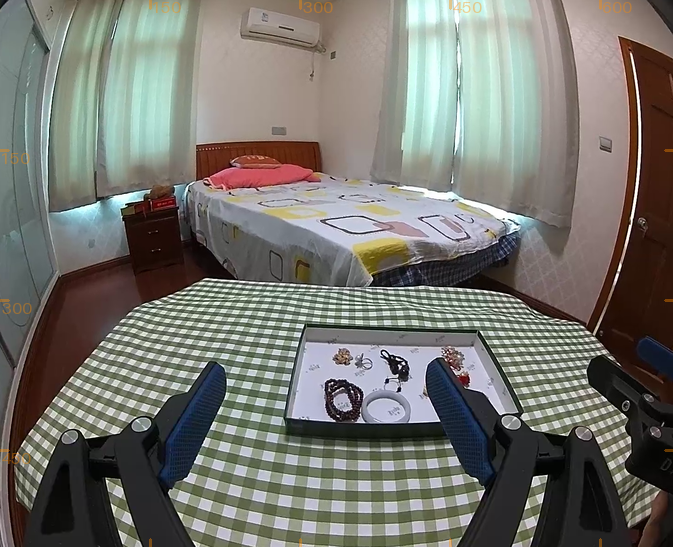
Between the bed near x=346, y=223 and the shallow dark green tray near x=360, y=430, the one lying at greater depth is the bed.
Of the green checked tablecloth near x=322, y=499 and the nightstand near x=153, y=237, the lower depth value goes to the green checked tablecloth.
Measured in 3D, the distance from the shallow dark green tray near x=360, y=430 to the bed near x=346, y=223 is 3 feet.
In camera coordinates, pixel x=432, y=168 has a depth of 6 feet.
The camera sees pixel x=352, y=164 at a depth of 9 feet.
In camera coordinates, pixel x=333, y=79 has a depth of 8 feet.
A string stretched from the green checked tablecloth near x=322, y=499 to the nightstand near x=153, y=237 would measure 7 feet.
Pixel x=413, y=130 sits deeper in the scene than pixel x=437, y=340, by 5 feet.
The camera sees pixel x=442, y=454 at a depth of 1 foot.
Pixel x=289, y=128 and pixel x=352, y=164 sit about 3 feet from each other.
